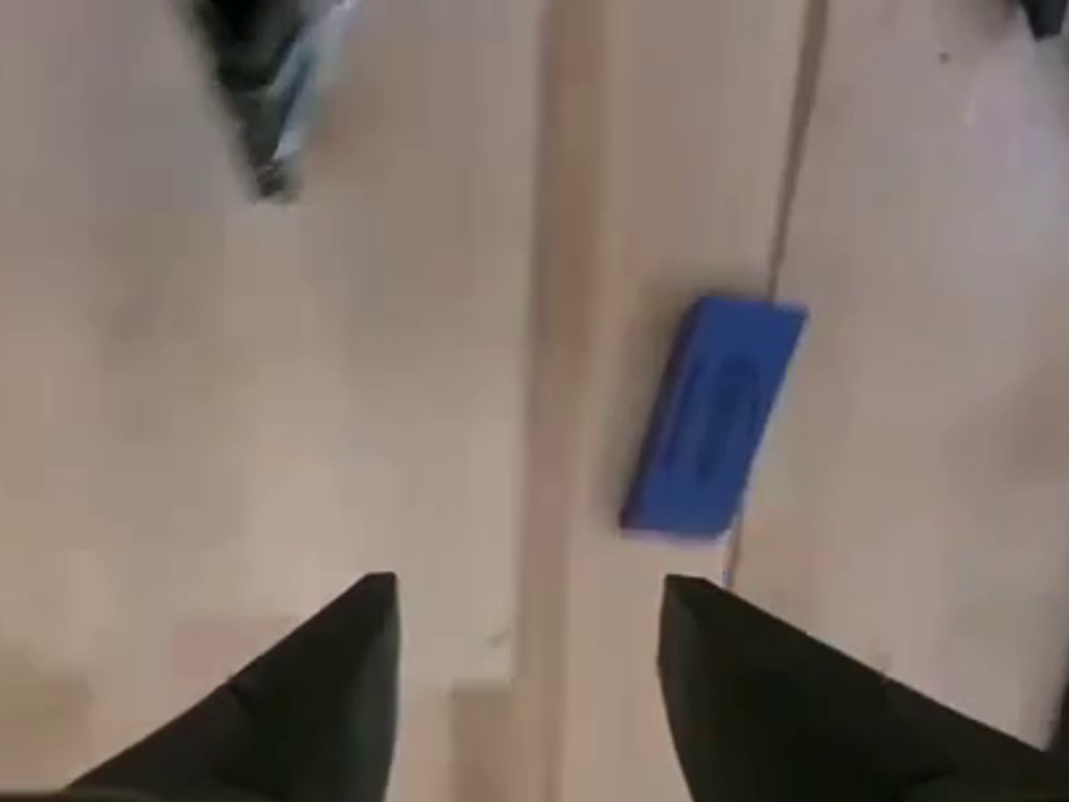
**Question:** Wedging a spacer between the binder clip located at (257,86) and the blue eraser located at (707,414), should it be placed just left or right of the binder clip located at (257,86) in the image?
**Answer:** right

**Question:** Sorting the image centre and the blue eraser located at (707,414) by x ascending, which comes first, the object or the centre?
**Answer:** the centre

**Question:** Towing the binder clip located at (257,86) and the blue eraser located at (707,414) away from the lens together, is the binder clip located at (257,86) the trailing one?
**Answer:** yes

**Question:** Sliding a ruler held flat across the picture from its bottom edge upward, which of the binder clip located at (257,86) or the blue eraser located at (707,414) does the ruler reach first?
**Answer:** the blue eraser

